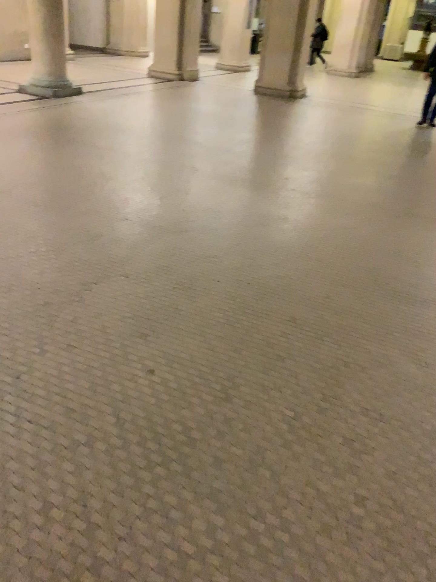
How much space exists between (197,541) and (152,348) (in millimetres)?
940

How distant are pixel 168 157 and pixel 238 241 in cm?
207

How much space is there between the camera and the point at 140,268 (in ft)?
9.27

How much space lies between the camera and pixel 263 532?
1437 mm

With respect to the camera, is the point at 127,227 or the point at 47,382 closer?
the point at 47,382

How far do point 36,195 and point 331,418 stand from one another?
2877mm

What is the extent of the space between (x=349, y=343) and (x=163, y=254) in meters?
1.28

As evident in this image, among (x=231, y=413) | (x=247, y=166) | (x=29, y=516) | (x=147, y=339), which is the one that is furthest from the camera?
(x=247, y=166)

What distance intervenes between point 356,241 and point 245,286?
3.92 feet

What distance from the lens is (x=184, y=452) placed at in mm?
1677

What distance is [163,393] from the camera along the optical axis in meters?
1.92

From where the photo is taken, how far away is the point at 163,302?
2.52m

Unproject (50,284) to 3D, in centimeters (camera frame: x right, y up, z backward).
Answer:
(-90, 0, -259)

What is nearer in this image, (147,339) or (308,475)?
(308,475)

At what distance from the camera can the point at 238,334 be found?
2.33m

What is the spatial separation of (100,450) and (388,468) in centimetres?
101

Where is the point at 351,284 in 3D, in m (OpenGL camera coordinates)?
(0.81, 0.00, -2.89)

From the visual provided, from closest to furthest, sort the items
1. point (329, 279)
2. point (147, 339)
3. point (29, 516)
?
point (29, 516), point (147, 339), point (329, 279)

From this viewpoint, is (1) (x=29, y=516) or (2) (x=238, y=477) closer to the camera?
(1) (x=29, y=516)

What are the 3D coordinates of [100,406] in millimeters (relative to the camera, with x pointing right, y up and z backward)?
(-444, -463, -1826)

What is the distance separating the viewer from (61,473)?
155 cm

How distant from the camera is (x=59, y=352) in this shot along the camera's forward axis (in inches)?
82.2

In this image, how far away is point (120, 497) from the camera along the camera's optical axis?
1498mm
